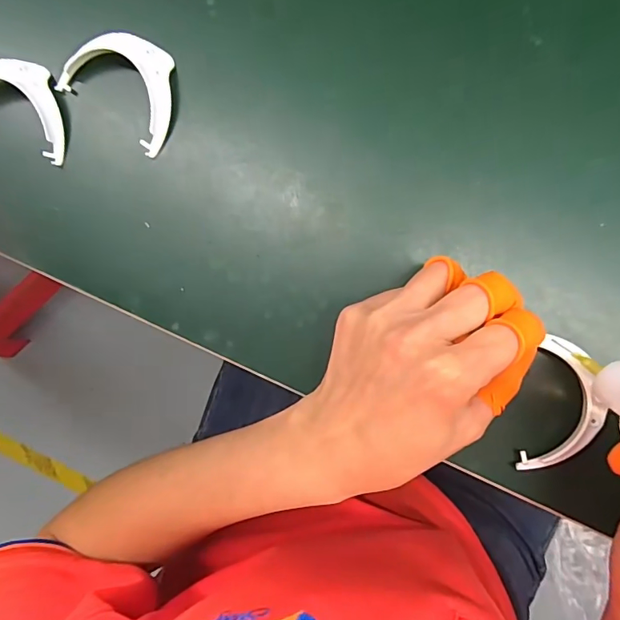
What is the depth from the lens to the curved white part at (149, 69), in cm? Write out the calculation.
Edges: (65, 63), (166, 138)
Physical size across the view ≈ 6.9 cm
Size in the image = √((166 - 65)² + (138 - 63)²) = 126 px
Focal length ≈ 460 px
Distance from the camera = focal length × physical size / size in the image = 460 × 6.9 / 126 = 25.2 cm
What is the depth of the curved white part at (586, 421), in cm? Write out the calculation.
Edges: (551, 334), (522, 471)
Physical size across the view ≈ 6.8 cm
Size in the image = √((551 - 522)² + (471 - 334)²) = 140 px
Distance from the camera = focal length × physical size / size in the image = 460 × 6.8 / 140 = 22.3 cm
